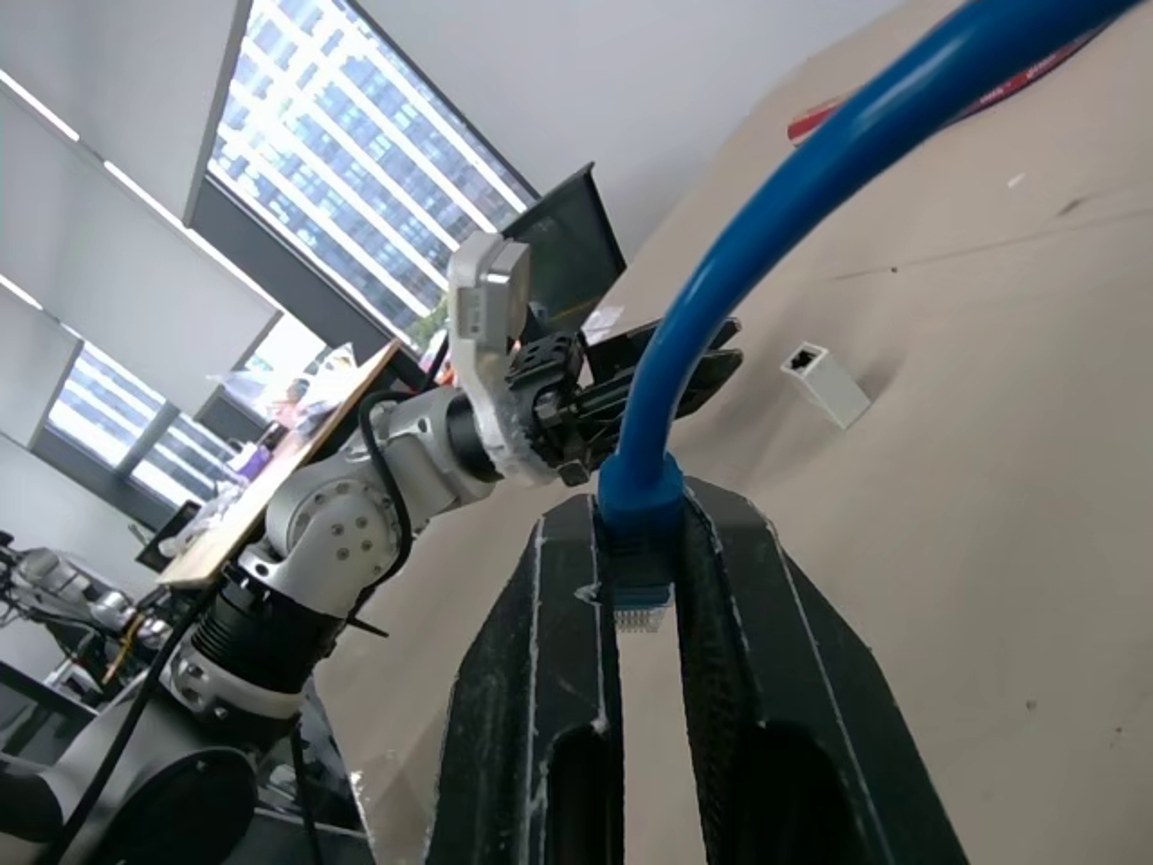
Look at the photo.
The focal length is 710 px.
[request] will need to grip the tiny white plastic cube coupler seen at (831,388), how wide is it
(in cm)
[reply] 2cm
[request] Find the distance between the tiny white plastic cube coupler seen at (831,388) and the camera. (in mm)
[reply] 295mm
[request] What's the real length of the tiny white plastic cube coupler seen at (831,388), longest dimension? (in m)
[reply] 0.04m
